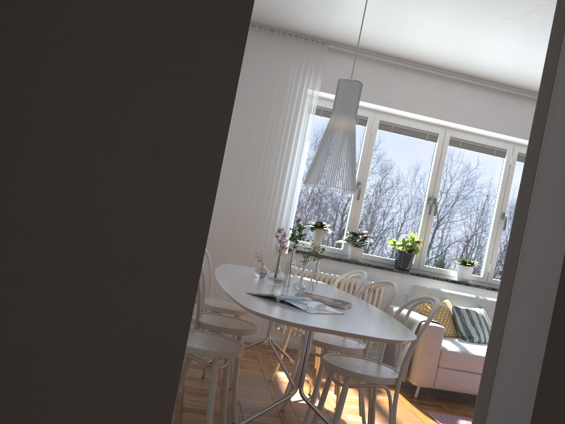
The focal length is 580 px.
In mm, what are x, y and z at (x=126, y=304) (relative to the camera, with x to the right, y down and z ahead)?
(-180, 108, 666)

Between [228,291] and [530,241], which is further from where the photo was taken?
[228,291]

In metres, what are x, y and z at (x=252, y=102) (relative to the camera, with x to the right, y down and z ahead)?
(-0.28, -1.00, 5.35)

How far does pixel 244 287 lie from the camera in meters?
3.00

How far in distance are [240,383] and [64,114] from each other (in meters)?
3.56

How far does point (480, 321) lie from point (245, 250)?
2.18 meters

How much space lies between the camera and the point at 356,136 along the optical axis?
583 cm

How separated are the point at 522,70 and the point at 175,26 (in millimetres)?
5175

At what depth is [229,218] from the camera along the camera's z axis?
5.33 metres

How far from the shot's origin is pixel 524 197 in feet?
2.80

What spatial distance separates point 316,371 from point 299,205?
6.28 ft

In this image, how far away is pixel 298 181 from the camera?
5.40m

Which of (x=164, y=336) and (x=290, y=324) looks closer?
(x=164, y=336)

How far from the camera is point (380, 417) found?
12.5ft

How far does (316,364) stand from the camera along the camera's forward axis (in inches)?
169

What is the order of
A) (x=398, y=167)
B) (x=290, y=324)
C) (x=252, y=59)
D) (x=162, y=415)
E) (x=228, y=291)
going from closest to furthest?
(x=162, y=415)
(x=290, y=324)
(x=228, y=291)
(x=252, y=59)
(x=398, y=167)

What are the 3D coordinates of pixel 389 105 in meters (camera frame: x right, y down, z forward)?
(1.03, -1.02, 5.61)

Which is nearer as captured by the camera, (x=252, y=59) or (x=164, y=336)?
(x=164, y=336)

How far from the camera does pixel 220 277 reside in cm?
325

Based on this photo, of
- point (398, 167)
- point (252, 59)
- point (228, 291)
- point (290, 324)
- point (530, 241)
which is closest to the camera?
point (530, 241)

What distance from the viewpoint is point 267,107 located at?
535 centimetres

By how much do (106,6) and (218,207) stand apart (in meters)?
4.67

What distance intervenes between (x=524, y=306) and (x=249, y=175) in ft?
15.1
